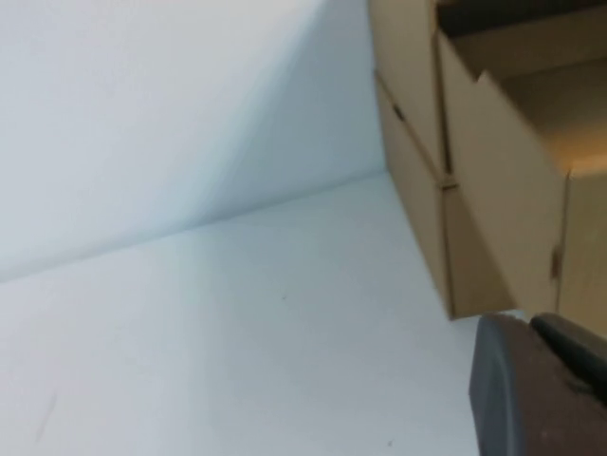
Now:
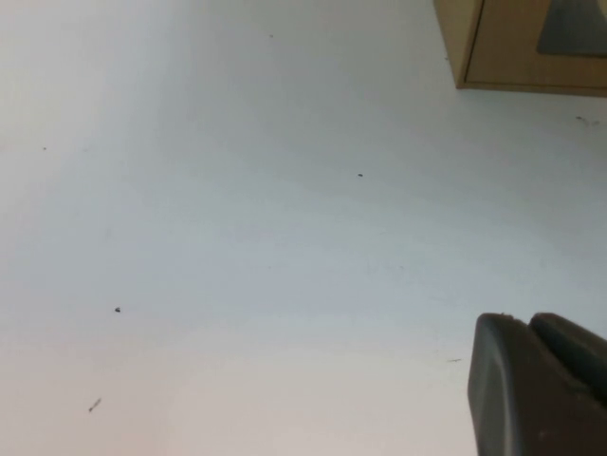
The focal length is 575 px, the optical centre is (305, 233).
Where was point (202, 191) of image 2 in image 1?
out of view
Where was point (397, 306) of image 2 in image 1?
out of view
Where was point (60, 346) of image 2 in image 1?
out of view
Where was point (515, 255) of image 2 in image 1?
out of view
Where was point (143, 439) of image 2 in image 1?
out of view
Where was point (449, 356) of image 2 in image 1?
out of view
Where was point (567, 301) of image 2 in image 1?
out of view
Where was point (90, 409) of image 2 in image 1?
out of view
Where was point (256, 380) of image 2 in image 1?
out of view
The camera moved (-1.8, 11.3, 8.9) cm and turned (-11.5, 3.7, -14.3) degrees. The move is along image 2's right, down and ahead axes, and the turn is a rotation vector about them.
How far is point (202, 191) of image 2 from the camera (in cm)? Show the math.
In image 1: out of view, so can't triangulate
Estimated depth ~ 36.4 cm
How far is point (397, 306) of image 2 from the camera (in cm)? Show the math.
In image 1: out of view, so can't triangulate
Estimated depth ~ 29.3 cm
